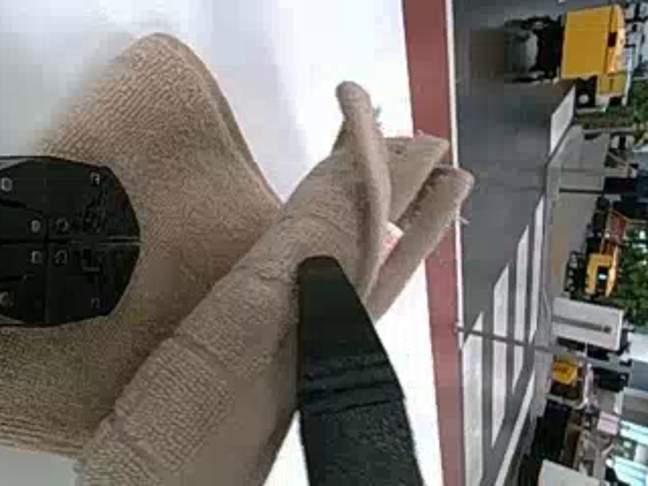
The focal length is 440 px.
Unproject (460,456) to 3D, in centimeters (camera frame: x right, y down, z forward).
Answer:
(123.7, 195.5, 411.6)

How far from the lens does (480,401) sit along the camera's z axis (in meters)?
4.49

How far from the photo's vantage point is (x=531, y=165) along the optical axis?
5.25m

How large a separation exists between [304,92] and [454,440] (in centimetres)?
417.5

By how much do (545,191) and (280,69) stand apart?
652.2 cm

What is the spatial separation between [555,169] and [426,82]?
14.538ft

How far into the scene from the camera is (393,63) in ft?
1.36

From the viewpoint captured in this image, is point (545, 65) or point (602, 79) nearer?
point (545, 65)

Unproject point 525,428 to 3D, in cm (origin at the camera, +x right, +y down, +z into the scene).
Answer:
(296.4, 274.9, 675.1)

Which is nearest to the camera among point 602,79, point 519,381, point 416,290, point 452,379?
point 416,290

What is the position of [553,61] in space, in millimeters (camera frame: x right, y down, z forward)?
(2114, -1682, 4222)

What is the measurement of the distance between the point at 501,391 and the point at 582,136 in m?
4.96

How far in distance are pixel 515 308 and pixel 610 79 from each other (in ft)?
15.80

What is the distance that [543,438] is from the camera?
7839 mm

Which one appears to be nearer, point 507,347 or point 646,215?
point 507,347

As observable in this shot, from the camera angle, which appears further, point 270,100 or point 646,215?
point 646,215

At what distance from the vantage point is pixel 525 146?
489.8 cm

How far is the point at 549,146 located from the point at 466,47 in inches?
140.63

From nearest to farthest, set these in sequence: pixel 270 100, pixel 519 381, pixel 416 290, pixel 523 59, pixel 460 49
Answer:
pixel 270 100, pixel 416 290, pixel 460 49, pixel 523 59, pixel 519 381

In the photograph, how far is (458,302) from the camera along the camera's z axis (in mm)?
3537

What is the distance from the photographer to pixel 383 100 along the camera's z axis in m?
0.41

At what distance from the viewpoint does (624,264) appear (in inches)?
381.36

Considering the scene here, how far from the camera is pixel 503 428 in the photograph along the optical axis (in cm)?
544.7
